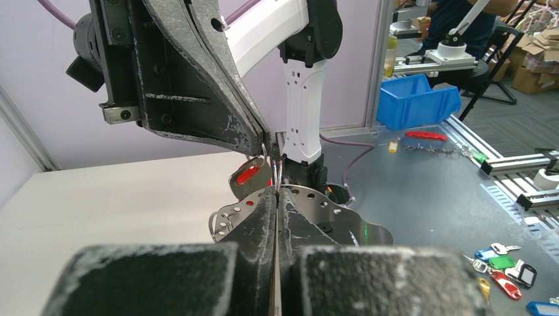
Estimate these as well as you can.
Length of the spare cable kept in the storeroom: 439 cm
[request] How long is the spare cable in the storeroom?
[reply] 439 cm
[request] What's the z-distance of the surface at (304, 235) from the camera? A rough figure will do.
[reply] 9 cm
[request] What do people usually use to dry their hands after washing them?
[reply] A towel
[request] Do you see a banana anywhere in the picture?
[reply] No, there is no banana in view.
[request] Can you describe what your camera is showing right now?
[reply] A workspace with a black and white robot arm in front of a pale wall, a pale surface on the left, and a grey tabletop on the right with keys, colourful tags and a blue bin.
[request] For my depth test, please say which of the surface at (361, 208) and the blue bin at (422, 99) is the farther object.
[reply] the blue bin at (422, 99)
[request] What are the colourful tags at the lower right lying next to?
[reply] Some metal keys
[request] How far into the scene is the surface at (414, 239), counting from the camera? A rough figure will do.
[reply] 57 cm
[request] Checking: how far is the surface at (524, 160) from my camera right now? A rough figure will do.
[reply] 71 cm
